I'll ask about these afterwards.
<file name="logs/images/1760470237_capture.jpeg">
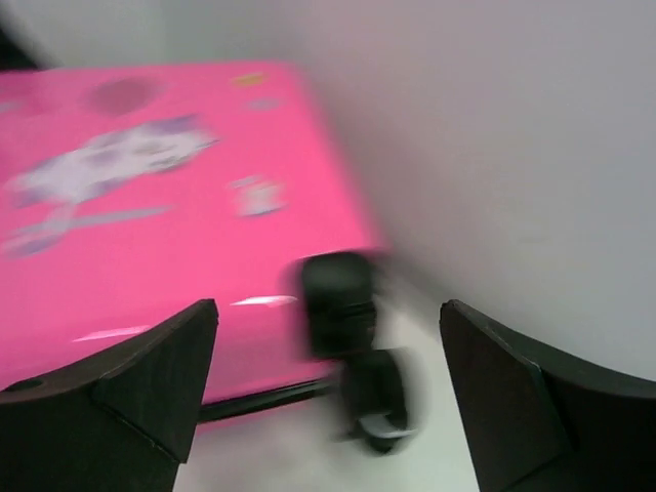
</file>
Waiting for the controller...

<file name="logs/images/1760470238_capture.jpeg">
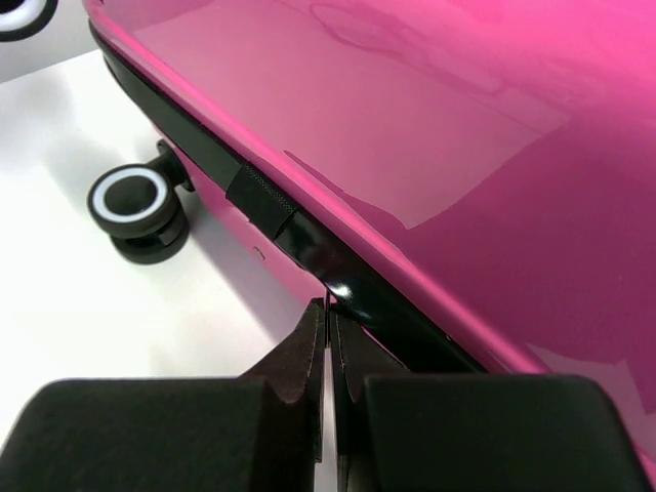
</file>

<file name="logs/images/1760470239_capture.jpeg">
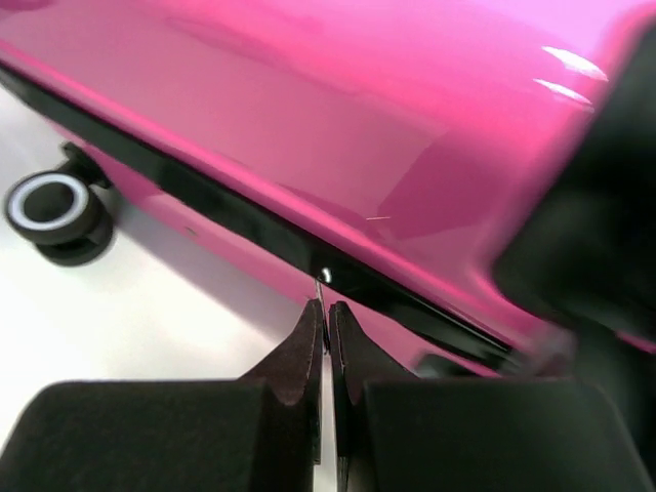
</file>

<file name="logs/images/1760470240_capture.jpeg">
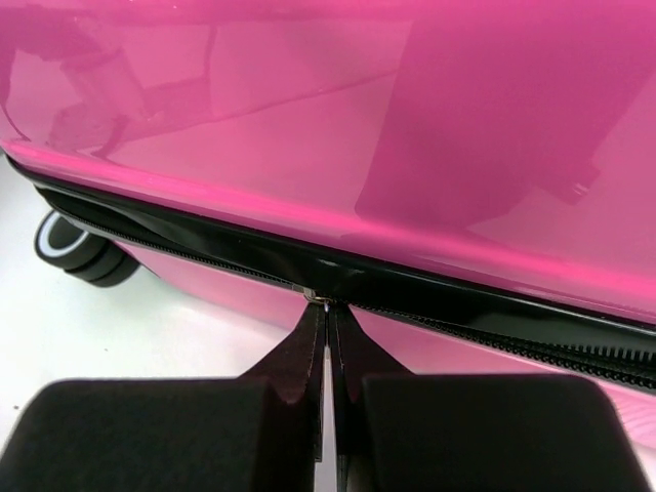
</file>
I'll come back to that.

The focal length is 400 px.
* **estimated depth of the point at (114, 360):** 10.5 in
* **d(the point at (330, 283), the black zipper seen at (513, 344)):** 2.3 in
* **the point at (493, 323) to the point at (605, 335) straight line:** 1.1 in
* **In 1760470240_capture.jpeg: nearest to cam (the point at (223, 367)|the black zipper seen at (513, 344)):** the black zipper seen at (513, 344)
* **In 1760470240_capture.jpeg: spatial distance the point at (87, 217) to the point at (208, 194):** 3.0 in
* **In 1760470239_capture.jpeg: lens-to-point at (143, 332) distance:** 10.6 in
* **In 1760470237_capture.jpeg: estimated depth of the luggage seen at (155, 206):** 11.0 in
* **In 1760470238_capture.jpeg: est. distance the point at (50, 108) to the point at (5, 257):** 7.5 in
